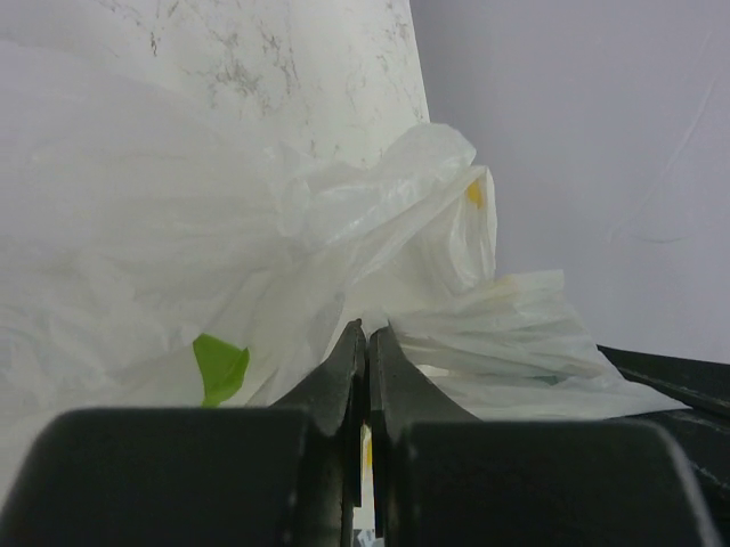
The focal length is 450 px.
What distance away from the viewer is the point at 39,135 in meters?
0.251

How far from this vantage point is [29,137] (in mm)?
247

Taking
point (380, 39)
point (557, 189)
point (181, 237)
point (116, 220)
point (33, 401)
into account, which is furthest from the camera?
point (557, 189)

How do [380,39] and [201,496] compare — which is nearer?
[201,496]

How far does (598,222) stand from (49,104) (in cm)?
54.9

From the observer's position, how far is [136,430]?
33 millimetres

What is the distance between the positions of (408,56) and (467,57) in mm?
91

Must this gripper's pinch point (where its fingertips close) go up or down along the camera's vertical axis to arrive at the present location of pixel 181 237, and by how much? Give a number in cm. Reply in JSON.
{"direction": "up", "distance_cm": 4.5}

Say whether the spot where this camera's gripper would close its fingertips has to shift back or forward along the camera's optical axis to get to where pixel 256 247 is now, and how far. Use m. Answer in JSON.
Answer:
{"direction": "forward", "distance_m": 0.188}

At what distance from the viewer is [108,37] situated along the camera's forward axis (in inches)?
10.19

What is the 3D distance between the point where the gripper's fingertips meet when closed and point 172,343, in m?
0.200

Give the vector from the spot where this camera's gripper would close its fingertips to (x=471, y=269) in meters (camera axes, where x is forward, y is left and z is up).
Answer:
(0.016, -0.039, 0.021)

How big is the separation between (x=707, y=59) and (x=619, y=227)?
18.8 cm

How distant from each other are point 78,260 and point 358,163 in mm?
261

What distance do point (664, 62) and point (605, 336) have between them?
0.350m

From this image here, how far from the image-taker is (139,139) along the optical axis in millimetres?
290

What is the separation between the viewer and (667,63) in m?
0.434

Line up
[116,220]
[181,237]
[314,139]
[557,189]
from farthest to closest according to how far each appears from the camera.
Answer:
[557,189] → [314,139] → [181,237] → [116,220]

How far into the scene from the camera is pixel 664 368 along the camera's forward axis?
11.9 centimetres

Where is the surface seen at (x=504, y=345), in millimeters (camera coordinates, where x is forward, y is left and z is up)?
(135, -40, -21)

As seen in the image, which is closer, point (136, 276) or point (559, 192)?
point (136, 276)

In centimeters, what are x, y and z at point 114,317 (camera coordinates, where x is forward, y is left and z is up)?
(27.9, 16.2, -2.7)

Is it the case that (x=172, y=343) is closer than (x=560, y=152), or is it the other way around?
(x=172, y=343)

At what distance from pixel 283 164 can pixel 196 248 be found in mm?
104

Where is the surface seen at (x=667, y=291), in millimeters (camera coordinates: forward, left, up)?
(538, -360, -19)

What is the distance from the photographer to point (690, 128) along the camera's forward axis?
17.62 inches

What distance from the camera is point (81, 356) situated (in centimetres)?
26.2
